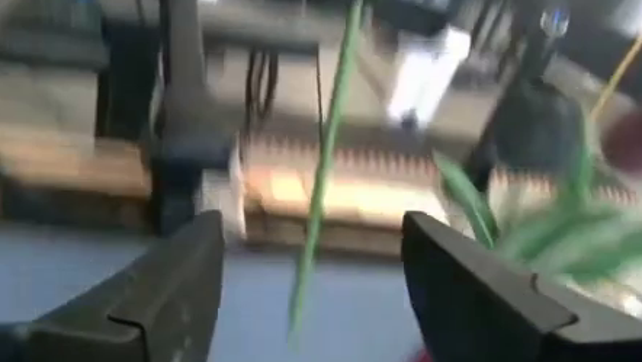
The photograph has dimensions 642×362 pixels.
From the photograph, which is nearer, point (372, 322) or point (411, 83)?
point (372, 322)

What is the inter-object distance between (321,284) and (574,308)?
47.7 cm

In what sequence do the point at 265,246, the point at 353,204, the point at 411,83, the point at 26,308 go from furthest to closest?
1. the point at 411,83
2. the point at 353,204
3. the point at 265,246
4. the point at 26,308

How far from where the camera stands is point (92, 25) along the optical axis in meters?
0.731

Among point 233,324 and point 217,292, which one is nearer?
point 217,292

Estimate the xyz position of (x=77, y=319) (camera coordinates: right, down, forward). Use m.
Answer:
(-0.031, 0.018, 0.058)

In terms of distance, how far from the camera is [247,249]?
1.771 ft

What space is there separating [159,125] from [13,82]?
40.0 centimetres

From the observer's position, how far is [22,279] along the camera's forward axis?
1.347 ft

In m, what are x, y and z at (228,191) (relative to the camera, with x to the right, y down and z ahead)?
(-0.117, 0.013, 0.584)

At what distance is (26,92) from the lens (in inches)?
26.21

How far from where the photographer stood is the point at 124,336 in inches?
2.15

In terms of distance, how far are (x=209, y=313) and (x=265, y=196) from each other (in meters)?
0.536

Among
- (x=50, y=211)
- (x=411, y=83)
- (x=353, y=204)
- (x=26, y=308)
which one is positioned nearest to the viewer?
(x=26, y=308)

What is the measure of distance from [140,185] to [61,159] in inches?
4.19

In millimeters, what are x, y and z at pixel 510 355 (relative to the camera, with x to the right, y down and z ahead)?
(26, 24, 70)

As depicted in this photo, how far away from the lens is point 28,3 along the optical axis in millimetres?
742

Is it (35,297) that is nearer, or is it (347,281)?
(35,297)

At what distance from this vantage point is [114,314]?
0.059 meters

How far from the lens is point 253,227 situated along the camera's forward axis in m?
0.556

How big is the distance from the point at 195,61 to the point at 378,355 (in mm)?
347

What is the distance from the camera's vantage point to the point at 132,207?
523 mm

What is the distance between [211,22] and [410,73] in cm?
272.3
